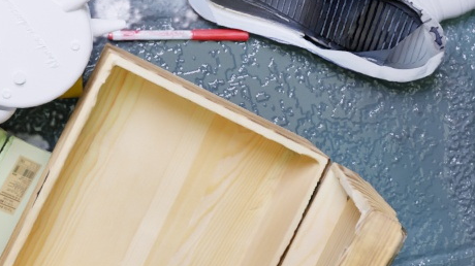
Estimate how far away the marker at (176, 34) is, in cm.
95.8
